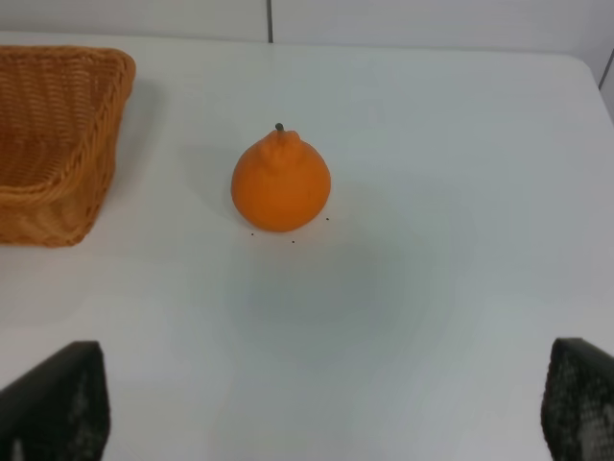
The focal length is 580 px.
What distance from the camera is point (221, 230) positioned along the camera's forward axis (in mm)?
507

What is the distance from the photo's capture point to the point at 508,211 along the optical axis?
521 mm

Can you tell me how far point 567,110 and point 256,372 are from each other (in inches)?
17.28

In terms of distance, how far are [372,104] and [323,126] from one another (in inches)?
2.62

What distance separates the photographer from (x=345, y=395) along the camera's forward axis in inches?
15.99

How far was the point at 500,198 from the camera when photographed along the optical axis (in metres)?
0.53

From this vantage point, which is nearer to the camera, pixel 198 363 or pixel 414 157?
pixel 198 363

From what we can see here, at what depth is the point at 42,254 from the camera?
0.49 metres

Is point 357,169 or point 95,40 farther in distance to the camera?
point 95,40

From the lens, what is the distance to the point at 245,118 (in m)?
0.61

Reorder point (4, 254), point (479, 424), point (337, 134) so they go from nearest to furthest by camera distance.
point (479, 424) < point (4, 254) < point (337, 134)

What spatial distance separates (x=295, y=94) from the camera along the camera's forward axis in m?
0.65

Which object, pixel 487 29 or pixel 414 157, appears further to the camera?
pixel 487 29

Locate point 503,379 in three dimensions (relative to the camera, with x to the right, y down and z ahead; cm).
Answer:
(13.6, 10.4, 41.4)

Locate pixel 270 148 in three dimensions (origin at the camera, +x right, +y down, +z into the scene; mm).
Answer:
(-31, -65, 459)

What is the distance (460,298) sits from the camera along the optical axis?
45.8 centimetres

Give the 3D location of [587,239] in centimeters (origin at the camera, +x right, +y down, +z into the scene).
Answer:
(23.6, 0.7, 50.0)

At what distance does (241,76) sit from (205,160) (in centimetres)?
15.2

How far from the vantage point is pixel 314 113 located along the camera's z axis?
62.0 cm

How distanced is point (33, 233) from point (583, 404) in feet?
1.50

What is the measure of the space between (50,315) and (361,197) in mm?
276

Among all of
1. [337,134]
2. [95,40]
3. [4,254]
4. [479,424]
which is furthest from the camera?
[95,40]

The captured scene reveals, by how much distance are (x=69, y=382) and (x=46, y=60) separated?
0.52m
